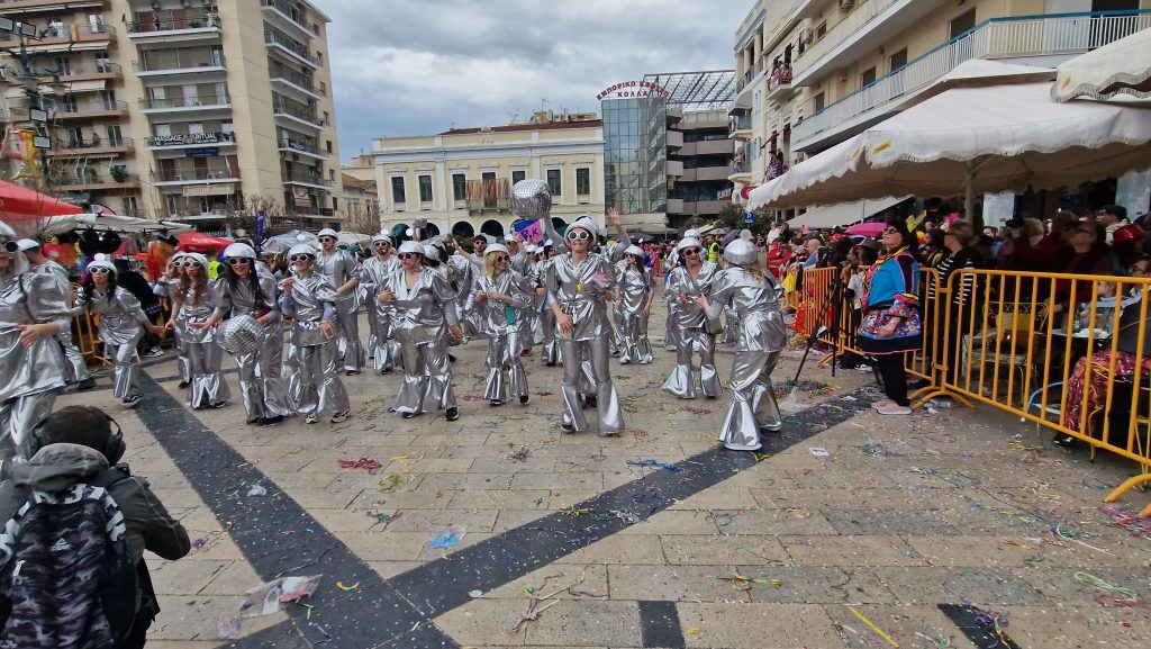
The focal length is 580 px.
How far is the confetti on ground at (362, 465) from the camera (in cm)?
461.3
